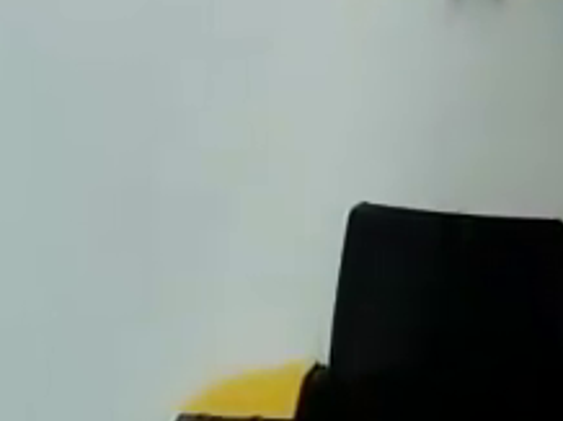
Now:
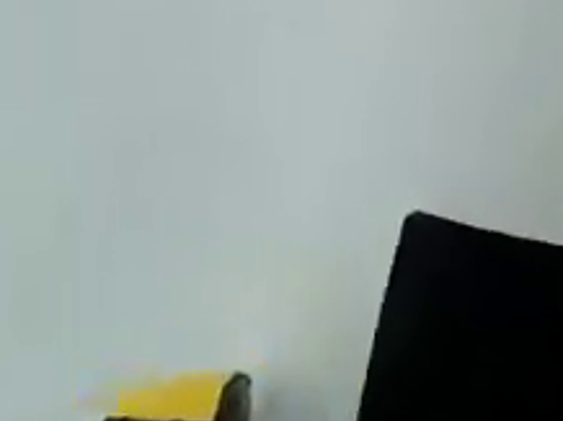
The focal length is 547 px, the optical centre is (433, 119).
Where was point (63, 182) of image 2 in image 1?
[19, 232]
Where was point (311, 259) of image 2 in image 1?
[268, 276]
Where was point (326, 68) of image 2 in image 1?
[266, 85]
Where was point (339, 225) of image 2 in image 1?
[294, 239]
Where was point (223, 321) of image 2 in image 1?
[186, 351]
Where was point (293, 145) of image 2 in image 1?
[239, 165]
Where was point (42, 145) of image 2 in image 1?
out of view
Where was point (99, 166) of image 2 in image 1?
[52, 212]
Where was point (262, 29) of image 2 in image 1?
[200, 57]
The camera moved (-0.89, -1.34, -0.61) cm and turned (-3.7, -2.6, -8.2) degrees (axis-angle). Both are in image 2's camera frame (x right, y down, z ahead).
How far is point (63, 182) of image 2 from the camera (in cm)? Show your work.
Match in image 1: (19, 232)
Lens distortion: too large to triangulate
Depth ≈ 16.3 cm
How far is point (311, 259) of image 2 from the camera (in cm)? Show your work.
Match in image 1: (268, 276)
Lens distortion: too large to triangulate
Depth ≈ 15.8 cm
